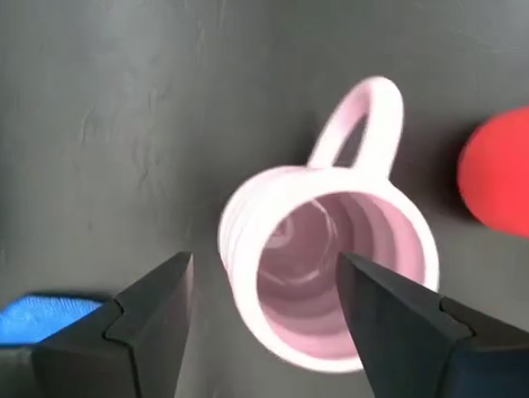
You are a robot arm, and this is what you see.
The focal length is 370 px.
**Tell me which is closer to the gripper's fingertips, the handle or the red mug seen at [525, 162].**
the handle

**which way does the red mug seen at [525, 162] need to move to get to the lilac mug seen at [314, 210]? left or right?**
left

**quick depth q: does the lilac mug seen at [314, 210] need to go farther from the cam or closer to the cam to get to the handle?**
closer

**Within the camera frame, is the handle situated up or down from the lilac mug seen at [314, 210]?**
up

